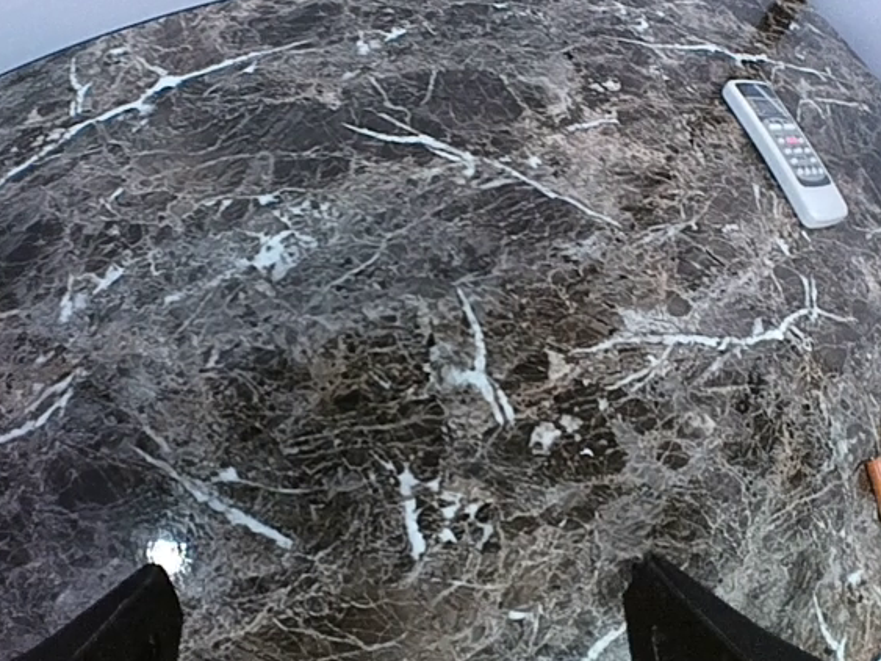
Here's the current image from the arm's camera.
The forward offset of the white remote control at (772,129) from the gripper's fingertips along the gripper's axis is 284 millimetres.
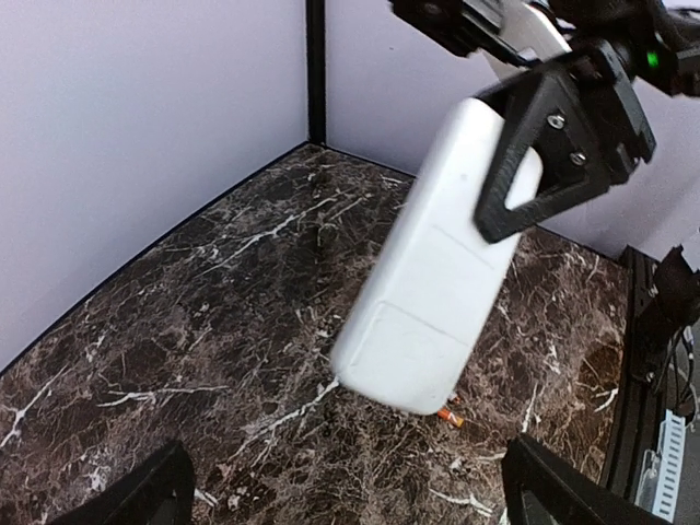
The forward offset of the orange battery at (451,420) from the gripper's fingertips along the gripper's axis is 204 millimetres.
